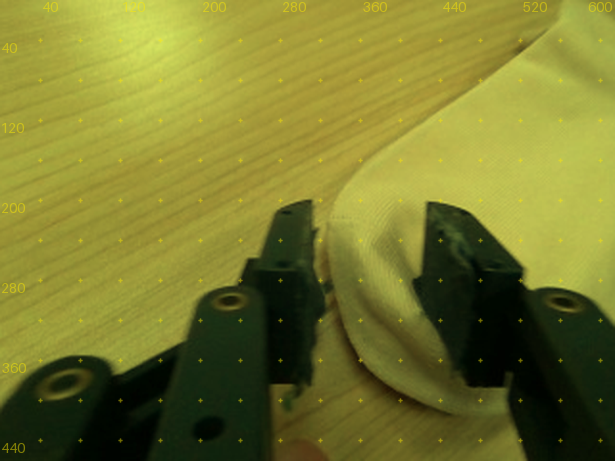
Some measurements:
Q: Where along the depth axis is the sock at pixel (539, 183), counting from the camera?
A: about 12.3 centimetres
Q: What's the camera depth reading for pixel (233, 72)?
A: about 15.0 centimetres
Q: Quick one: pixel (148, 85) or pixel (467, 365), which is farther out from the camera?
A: pixel (148, 85)
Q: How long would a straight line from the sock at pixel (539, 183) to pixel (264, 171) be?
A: about 8.4 centimetres
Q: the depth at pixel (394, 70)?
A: about 15.7 centimetres
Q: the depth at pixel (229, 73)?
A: about 14.9 centimetres
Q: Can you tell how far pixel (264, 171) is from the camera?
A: about 13.0 centimetres
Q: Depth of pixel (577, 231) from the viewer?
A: about 11.1 centimetres
